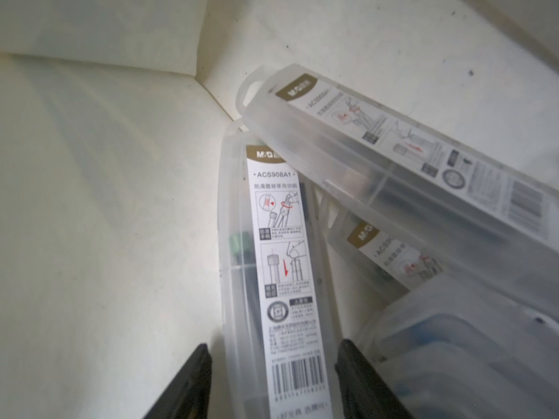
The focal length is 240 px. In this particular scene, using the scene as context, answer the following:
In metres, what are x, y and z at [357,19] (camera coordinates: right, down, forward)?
(0.037, -0.085, 0.118)

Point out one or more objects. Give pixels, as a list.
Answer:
- clear plastic box (278, 254)

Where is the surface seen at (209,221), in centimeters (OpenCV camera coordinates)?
(-3.7, 0.6, 12.4)

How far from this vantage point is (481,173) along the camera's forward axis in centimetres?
9.5

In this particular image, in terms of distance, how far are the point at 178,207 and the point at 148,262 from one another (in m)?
0.029

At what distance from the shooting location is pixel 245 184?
12.7 cm

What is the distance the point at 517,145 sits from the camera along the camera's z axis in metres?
0.101

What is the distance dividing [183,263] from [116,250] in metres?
0.030

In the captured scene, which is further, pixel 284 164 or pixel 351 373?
pixel 284 164

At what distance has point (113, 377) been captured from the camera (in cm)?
9.2

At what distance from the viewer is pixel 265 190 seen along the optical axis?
127mm

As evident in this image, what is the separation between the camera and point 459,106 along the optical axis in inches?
4.21

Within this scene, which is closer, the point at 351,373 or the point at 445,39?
the point at 351,373

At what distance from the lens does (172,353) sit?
0.335 ft

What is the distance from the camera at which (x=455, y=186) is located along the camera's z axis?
3.66 inches

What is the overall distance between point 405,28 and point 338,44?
0.031m

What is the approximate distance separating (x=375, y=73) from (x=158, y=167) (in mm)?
119

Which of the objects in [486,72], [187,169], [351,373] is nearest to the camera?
[351,373]
